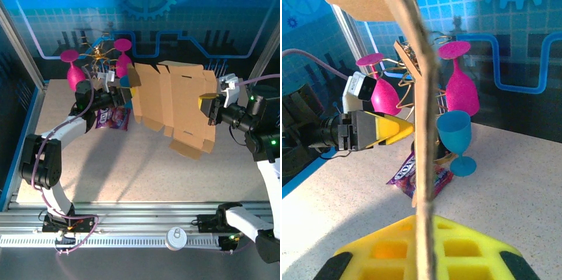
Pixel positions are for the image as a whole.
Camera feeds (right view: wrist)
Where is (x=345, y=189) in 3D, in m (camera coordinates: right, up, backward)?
(-0.237, -0.153, -0.707)

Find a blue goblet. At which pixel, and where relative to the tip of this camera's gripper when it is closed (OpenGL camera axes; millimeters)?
(455, 137), offset (78, 42, -439)

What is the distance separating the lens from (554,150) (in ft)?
1.996

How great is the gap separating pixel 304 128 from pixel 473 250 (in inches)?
15.05

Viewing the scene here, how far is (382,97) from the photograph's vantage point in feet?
2.116

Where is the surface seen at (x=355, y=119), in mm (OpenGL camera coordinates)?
(-102, 32, -349)

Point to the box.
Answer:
(423, 135)

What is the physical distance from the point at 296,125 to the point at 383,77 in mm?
619

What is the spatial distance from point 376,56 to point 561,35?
430 mm

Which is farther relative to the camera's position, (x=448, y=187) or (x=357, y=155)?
(x=357, y=155)

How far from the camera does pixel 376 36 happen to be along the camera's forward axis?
81.1 cm

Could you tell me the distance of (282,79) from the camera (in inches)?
28.52

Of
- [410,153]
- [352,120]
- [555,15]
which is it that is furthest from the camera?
[410,153]

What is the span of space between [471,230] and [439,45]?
0.670 meters

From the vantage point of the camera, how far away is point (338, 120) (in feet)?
1.258

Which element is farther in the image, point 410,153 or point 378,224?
point 410,153

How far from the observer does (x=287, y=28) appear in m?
0.702

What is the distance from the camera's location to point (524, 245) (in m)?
0.455

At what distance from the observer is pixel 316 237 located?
600mm
